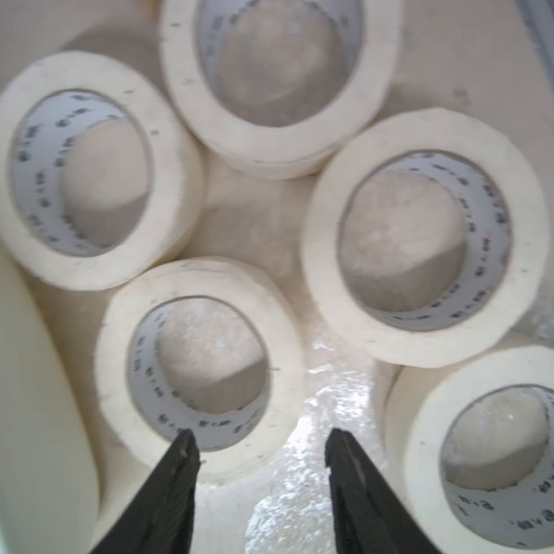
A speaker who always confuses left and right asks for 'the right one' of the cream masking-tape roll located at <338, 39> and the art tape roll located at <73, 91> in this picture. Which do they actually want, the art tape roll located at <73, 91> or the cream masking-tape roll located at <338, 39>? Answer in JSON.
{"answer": "the art tape roll"}
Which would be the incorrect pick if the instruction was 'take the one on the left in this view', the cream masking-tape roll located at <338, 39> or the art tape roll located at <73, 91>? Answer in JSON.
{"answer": "the cream masking-tape roll"}
